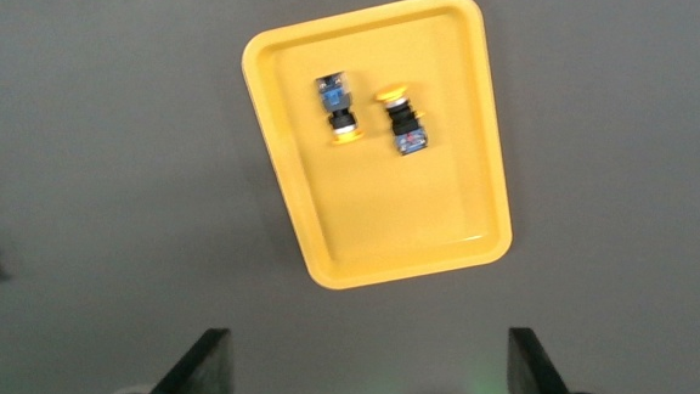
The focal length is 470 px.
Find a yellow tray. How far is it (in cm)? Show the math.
Position in the image: (379, 214)
Edge pixels: (355, 12), (413, 275)
Apparent size = √((413 − 355)² + (275 − 12)²) = 269 px
Real size ≈ 33.2 cm
Depth = focal length × real size ÷ apparent size = 470 × 33.2 ÷ 269 = 58.0 cm
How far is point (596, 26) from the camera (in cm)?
52.8
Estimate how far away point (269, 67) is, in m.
0.539
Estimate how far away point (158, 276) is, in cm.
65.4
